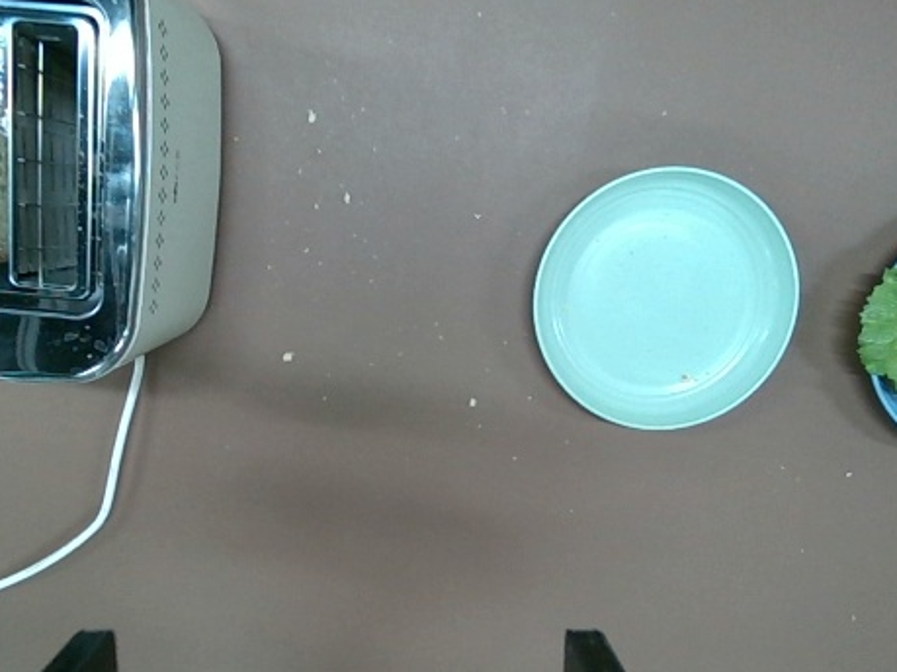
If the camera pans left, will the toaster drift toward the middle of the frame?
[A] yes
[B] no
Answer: [A] yes
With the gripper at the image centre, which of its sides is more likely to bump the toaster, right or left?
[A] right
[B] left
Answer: [B] left
